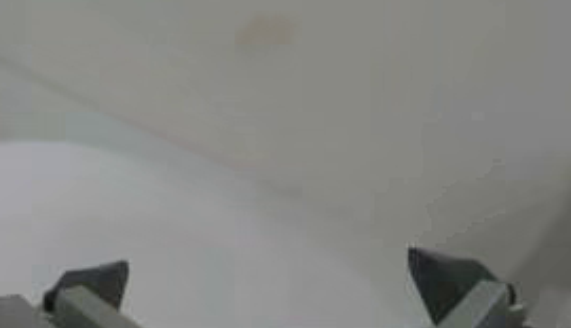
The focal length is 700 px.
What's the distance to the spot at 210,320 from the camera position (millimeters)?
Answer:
404 millimeters
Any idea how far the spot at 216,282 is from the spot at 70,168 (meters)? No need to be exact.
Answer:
0.13 meters
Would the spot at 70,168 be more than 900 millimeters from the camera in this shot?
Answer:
no
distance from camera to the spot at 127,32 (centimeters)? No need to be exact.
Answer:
70 centimeters
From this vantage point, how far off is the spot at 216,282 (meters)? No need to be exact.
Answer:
0.46 meters
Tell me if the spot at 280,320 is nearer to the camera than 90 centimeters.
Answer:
yes
